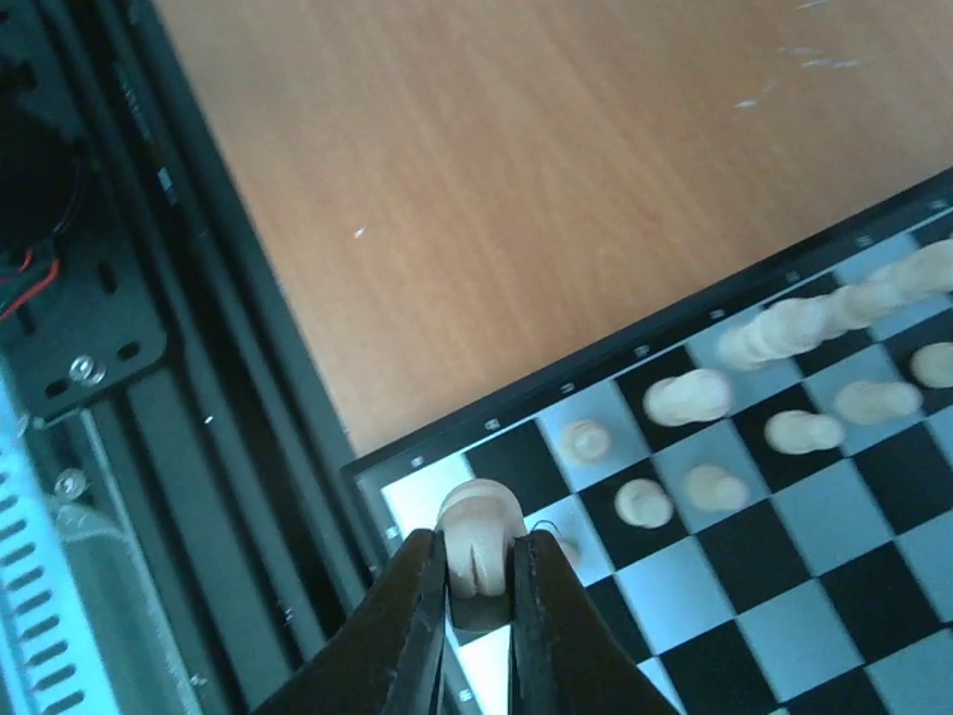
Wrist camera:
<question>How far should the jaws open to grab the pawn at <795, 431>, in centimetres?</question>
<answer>1.5 cm</answer>
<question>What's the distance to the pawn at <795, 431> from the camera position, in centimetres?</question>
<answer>19.8 cm</answer>
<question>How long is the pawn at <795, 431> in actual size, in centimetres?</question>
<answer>2.9 cm</answer>
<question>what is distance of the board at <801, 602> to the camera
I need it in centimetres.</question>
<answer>20.5 cm</answer>
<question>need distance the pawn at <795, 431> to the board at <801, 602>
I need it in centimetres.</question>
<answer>6.3 cm</answer>
